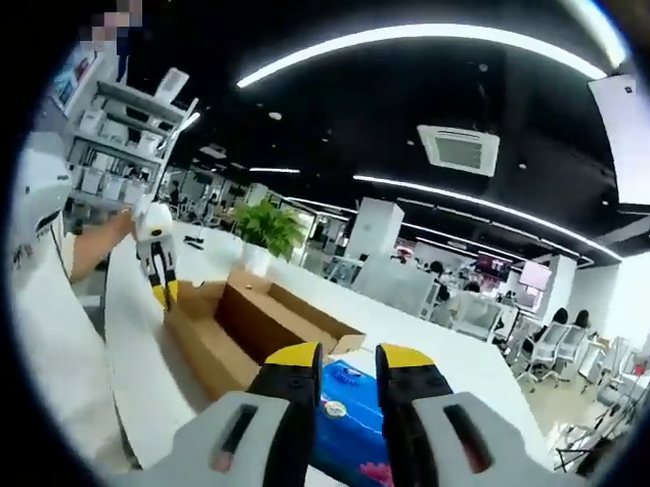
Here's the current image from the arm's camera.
### At what distance from the camera does point (x=432, y=152) appear? (in feet) Round it. Write numbers in words.
eight feet

### Which one is more distant from the lens: the pack @ (x=350, y=428) or the plant @ (x=265, y=225)?
the plant

### Tell me the distance from the camera to point (x=262, y=104). (in feet) Round it. Write numbers in words.
nine feet

### Give me the range from the camera to point (x=456, y=86). (in feet) Round it. Write numbers in words.
four feet

### how far away is the pack @ (x=350, y=428) from the plant @ (x=265, y=225)
(in feet) Round it. Write numbers in words.
three feet

### Of point (x=384, y=140) and point (x=232, y=303), is the latter farther from the camera?
nope

### Kindly provide the distance between point (x=262, y=104) and point (x=456, y=86). (in feet) Round it. Write numbers in words.
nine feet

